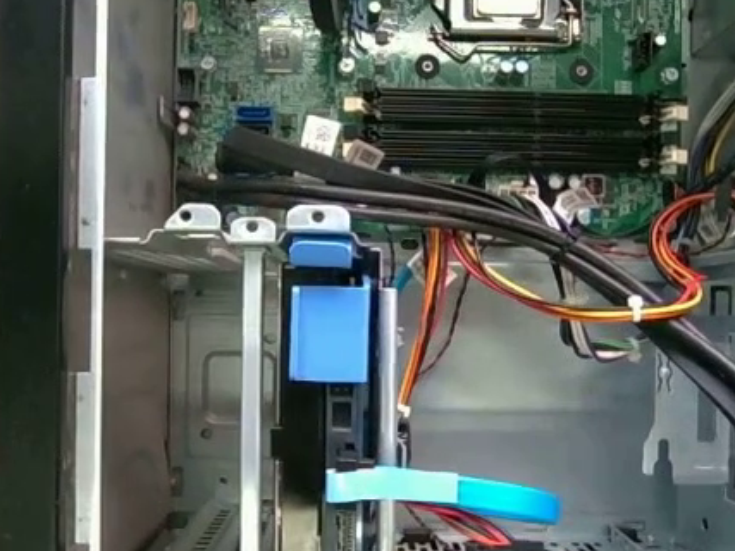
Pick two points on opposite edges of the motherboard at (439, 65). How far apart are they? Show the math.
Real size ~ 24.5 cm
Opposite edges: (178, 65), (682, 65)
Apparent size = 682 - 178 = 504 px
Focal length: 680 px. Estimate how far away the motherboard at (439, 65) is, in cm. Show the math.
Distance = focal length * real size / apparent size = 680 * 24.5 / 504 = 33.1 cm
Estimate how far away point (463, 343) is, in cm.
34.3
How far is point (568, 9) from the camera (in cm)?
32.6
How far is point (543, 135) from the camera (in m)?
0.32
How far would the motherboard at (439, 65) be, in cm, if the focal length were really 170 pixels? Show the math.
Distance = focal length * real size / apparent size = 170 * 24.5 / 504 = 8.3 cm
